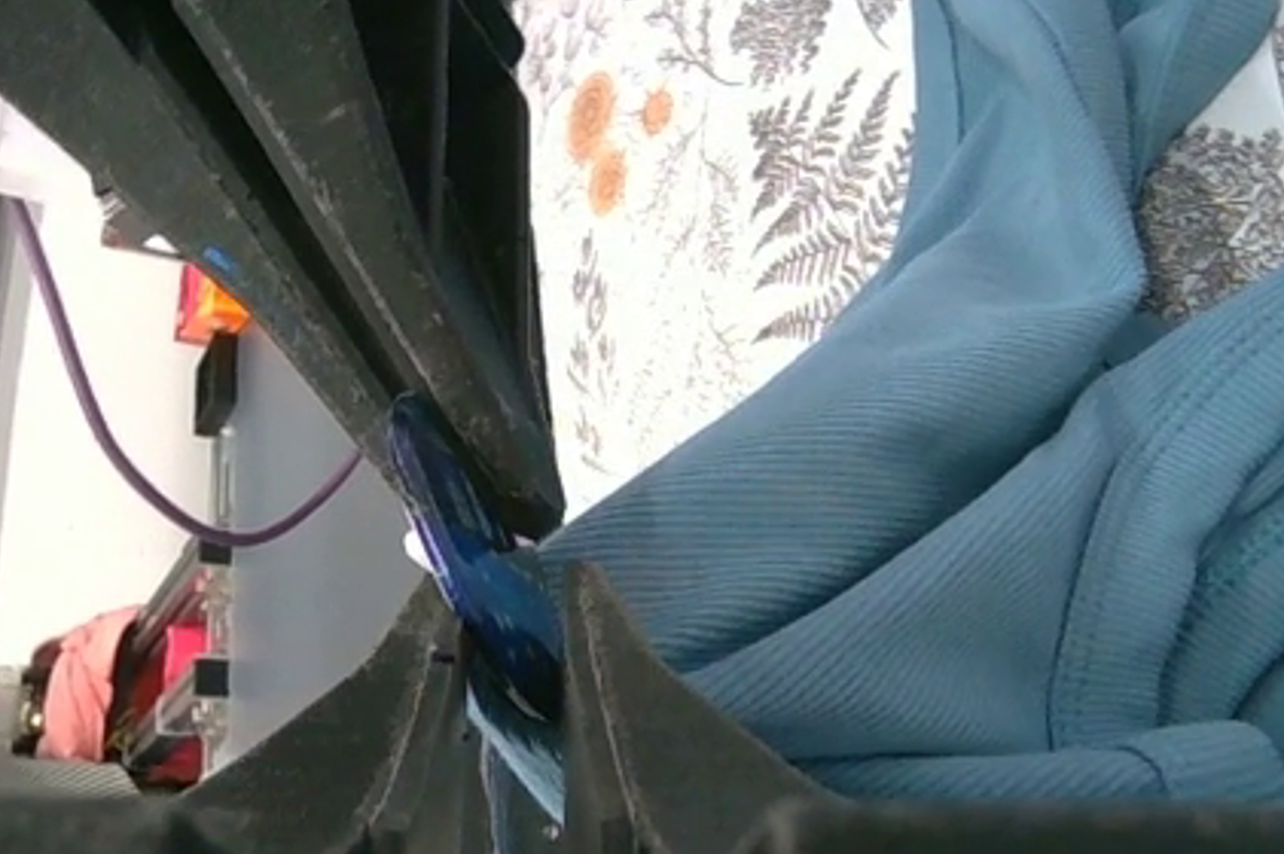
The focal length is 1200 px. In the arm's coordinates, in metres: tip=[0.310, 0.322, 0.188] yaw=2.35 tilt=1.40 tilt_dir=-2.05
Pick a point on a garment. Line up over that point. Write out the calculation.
Garment: at (1011, 550)
Spot straight below the gripper: (1203, 673)
Error right in the image ≈ -0.006 m
Error up in the image ≈ 0.018 m
Image right, in the arm's axes = (cos(yaw), sin(yaw)) = (cos(2.35), sin(2.35)) = (-0.703, 0.711)
Image up, in the arm's axes = (-sin(yaw), cos(yaw)) = (-0.711, -0.703)
Move = error right * image right + error up * image up = -0.006 * (-0.703, 0.711) + 0.018 * (-0.711, -0.703) = (-0.009, -0.017) m
Goal = tip + move = (0.310, 0.322) + (-0.009, -0.017) = (0.301, 0.305) m
Length of the move = sqrt((-0.009)^2 + (-0.017)^2) = 0.019 m
Already lined up (within 0.02 m)? 0.019 < 0.02, so yes
